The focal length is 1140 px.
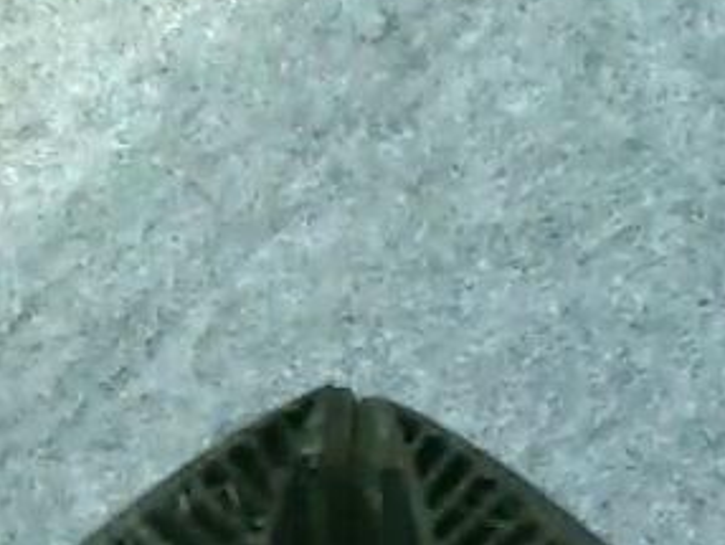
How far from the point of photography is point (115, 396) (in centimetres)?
21.1

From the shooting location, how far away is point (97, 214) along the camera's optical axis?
21.5 centimetres

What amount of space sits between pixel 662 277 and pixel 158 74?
100mm

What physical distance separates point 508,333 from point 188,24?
8.3 cm

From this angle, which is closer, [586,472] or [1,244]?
[586,472]

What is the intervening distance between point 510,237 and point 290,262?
0.131 feet

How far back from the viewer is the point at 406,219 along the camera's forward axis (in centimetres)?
20.1

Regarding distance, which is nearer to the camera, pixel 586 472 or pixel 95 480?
pixel 586 472

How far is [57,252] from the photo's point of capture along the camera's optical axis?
0.710 ft

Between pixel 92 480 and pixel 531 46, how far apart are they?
0.11 metres

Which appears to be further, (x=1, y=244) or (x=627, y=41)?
(x=1, y=244)

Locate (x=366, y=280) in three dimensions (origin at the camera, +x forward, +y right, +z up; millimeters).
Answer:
(202, 1, -1)

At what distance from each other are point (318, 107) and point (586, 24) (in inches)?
1.99

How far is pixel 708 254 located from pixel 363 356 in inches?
2.41

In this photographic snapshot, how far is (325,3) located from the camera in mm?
208

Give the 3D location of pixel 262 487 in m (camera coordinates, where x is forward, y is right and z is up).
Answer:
(0.112, -0.010, -0.021)

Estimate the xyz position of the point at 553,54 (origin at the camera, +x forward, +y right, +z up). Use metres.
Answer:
(0.198, 0.034, 0.038)

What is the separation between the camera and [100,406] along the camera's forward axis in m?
0.21

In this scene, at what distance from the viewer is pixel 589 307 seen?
192 millimetres

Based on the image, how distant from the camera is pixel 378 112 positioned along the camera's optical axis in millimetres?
204

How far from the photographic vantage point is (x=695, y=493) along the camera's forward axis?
18.6 centimetres
